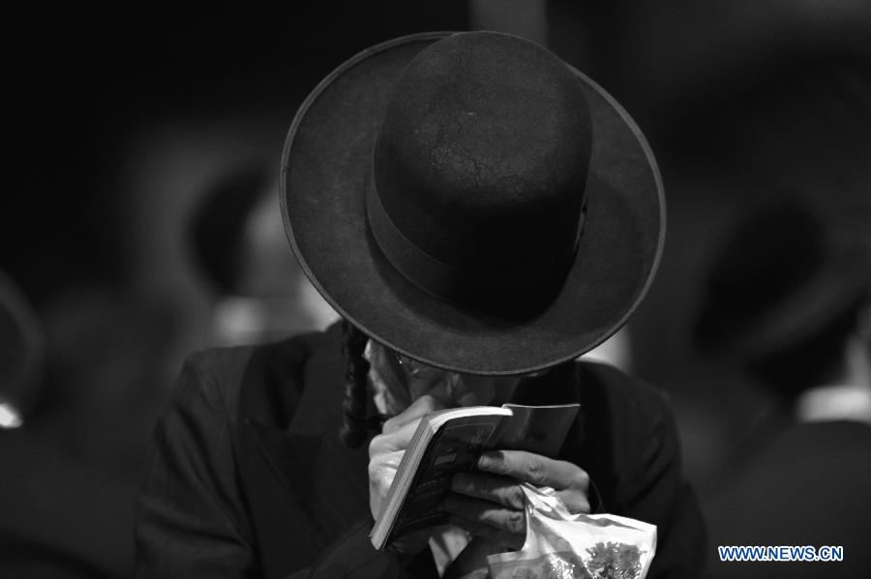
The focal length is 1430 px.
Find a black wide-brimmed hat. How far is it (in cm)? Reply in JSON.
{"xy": [472, 203], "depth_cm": 122.8}
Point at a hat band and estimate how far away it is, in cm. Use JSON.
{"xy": [457, 276], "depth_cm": 128.4}
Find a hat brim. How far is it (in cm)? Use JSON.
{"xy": [420, 313], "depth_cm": 130.5}
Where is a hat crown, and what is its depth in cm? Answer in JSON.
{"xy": [485, 154], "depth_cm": 122.1}
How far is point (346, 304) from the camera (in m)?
1.304
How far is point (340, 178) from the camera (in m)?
1.384
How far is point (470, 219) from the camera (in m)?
1.238
